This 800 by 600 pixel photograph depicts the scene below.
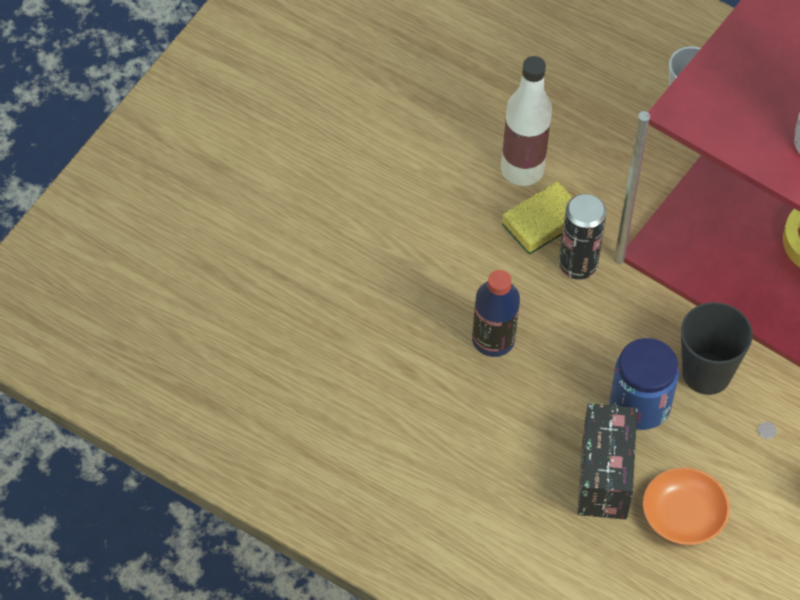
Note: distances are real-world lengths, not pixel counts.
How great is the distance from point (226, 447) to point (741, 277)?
726 millimetres

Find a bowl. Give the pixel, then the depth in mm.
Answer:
(686,506), 3389 mm

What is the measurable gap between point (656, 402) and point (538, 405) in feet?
0.542

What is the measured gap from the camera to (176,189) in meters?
3.633

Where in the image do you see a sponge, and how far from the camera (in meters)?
[538, 218], 3.591 meters

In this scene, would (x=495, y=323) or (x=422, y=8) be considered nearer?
(x=495, y=323)

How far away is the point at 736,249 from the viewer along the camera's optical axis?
3.590 m

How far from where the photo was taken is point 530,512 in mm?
3383

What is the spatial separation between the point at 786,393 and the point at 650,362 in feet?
0.719

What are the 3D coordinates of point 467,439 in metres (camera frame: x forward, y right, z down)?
(3.437, 0.087, 0.179)

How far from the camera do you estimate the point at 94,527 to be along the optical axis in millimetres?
4393

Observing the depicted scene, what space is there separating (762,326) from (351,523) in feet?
2.012

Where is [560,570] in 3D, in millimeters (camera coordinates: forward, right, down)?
(3340, 200, 338)

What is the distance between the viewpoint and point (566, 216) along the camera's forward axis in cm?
347.4

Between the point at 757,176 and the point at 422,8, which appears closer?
the point at 757,176

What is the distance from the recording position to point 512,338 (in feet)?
11.435

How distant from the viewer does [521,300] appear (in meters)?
3.552

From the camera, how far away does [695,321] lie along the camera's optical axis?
3.451 meters

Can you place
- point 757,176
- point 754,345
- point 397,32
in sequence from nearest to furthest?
point 757,176, point 754,345, point 397,32
